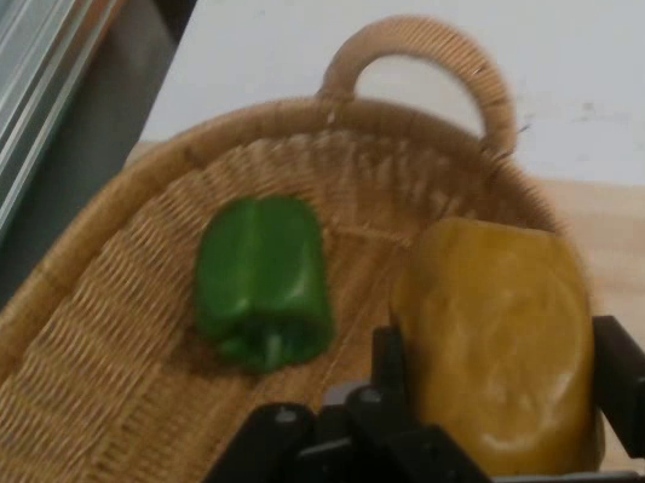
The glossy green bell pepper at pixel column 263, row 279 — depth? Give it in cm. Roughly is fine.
Approximately 35 cm.
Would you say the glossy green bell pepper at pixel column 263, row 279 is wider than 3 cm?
Yes.
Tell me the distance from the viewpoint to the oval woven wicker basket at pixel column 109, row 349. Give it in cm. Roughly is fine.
I'd say 38 cm.
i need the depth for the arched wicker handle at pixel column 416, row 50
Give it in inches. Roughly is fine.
About 14 in.
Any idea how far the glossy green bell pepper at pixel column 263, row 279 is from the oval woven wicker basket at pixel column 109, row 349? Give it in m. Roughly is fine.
Roughly 0.10 m.
